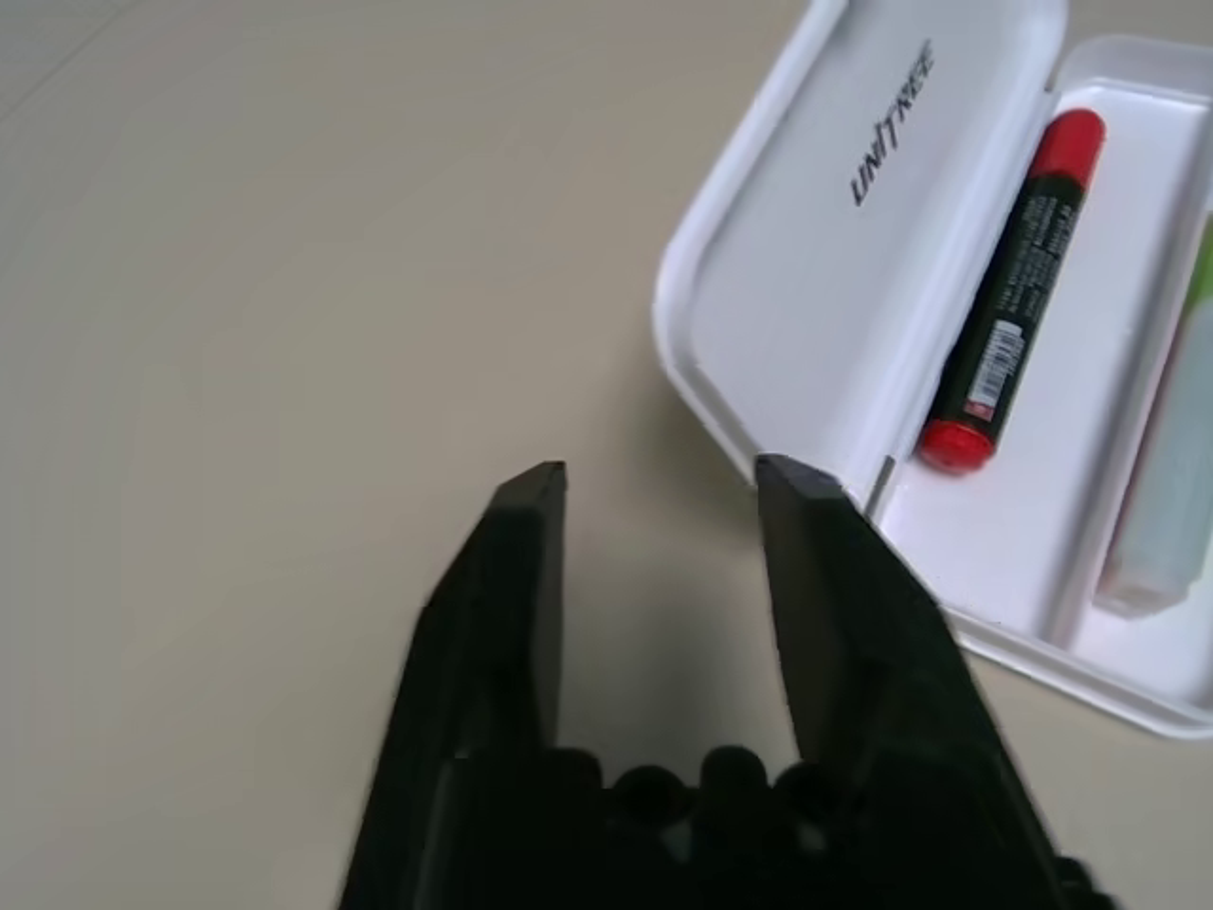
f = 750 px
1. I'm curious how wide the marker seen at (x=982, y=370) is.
0.7 inches.
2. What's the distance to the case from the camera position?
6.5 inches.
